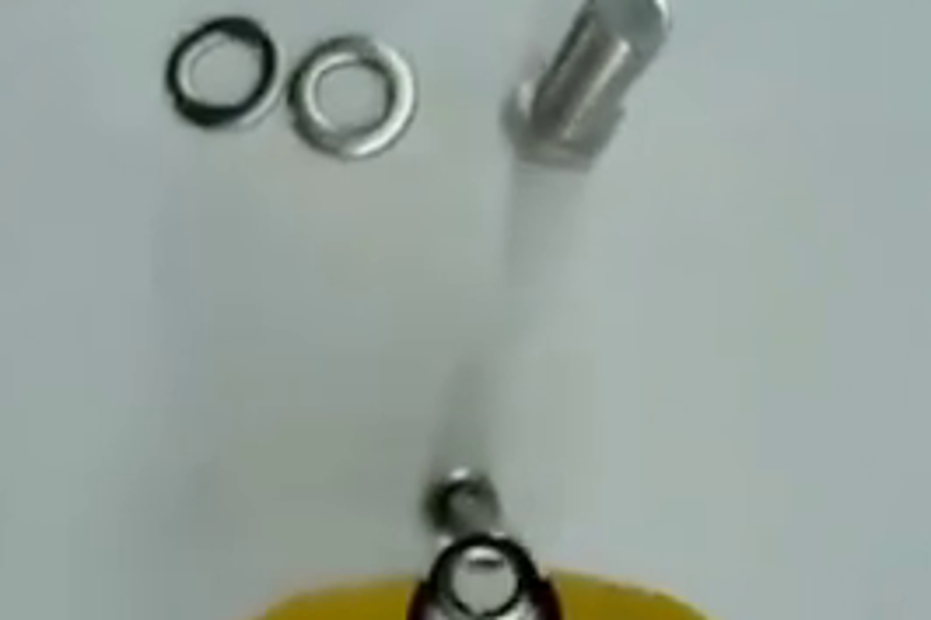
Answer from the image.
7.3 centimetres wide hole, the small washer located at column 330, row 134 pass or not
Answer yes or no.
Yes
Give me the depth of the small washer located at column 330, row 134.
Approx. 20.0 centimetres
